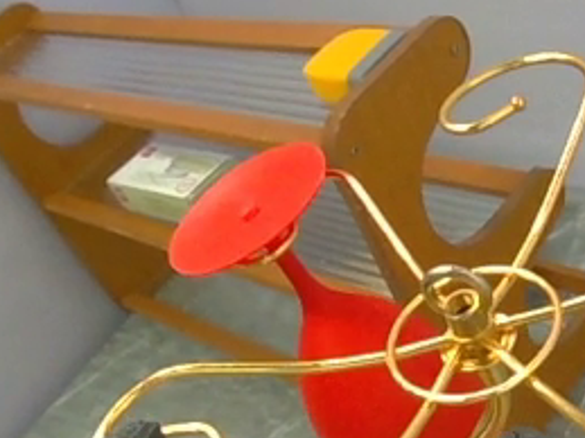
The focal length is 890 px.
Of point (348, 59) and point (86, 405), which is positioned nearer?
point (348, 59)

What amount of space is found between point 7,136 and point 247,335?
0.277 metres

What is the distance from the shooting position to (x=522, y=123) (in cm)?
80.7

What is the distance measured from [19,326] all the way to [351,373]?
1.900 feet

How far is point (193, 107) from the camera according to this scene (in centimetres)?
55.1

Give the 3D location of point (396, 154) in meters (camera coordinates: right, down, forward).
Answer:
(0.053, -0.032, 0.459)

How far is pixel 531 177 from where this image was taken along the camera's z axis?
1.831ft

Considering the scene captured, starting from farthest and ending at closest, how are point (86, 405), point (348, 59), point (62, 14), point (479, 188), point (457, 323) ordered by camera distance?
point (86, 405) → point (62, 14) → point (479, 188) → point (348, 59) → point (457, 323)

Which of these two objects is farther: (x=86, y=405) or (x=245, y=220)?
(x=86, y=405)

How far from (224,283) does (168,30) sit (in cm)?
32.3

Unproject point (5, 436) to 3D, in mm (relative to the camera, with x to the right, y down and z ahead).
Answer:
(-282, 215, 876)

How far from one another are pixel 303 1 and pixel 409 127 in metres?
0.433

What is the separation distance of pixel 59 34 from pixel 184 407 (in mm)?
335

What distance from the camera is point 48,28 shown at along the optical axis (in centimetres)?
78.9

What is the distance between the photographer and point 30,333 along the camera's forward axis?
0.887 metres

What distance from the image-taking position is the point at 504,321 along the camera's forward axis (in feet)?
0.890

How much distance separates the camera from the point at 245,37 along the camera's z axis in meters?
0.595

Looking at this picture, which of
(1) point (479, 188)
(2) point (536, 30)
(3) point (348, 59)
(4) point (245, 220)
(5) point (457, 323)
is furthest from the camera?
(2) point (536, 30)

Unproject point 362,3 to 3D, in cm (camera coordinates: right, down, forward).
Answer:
(6.4, -19.1, 82.2)

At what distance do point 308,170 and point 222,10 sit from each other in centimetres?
62.4

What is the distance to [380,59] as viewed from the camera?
1.500 feet

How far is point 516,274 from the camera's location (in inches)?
11.25

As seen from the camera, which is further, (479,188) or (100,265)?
(100,265)
